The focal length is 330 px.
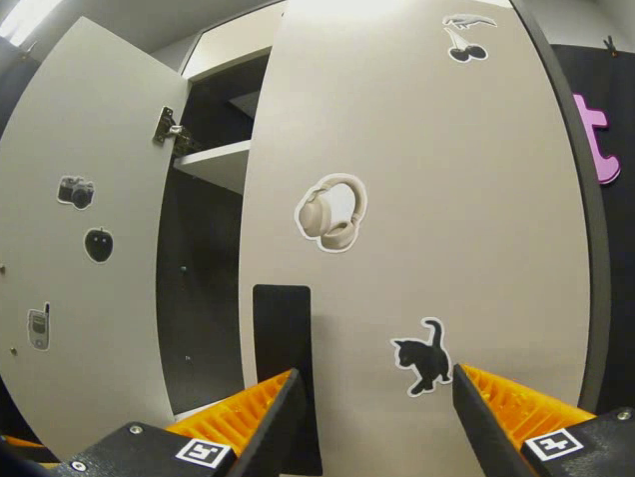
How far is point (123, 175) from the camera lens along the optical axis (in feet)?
1.18

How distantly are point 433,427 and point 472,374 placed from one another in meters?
0.11

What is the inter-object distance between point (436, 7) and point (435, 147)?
0.22m

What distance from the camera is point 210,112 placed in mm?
496

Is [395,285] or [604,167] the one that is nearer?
[395,285]

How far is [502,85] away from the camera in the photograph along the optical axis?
217 mm

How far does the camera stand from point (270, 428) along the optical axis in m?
0.11

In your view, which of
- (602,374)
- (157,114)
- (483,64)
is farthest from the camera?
(157,114)

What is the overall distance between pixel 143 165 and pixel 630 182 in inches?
38.06

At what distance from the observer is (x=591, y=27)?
31.35 inches

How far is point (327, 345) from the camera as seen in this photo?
235 mm

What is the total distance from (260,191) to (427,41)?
0.23m

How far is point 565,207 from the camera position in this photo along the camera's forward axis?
0.19m

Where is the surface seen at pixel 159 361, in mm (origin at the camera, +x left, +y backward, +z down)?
(240, -398, 204)

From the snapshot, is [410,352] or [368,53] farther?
[368,53]

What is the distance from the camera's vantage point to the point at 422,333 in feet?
0.70

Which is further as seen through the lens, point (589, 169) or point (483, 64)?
point (483, 64)

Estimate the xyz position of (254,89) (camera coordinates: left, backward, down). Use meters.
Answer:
(0.118, -0.485, -0.283)

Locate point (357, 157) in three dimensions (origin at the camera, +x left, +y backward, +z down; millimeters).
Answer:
(-32, -249, -74)

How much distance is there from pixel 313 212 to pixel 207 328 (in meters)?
0.38

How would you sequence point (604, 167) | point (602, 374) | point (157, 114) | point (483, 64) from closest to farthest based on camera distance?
point (602, 374) → point (483, 64) → point (157, 114) → point (604, 167)

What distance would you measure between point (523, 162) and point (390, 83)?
141 mm

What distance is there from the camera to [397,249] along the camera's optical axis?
0.23 m
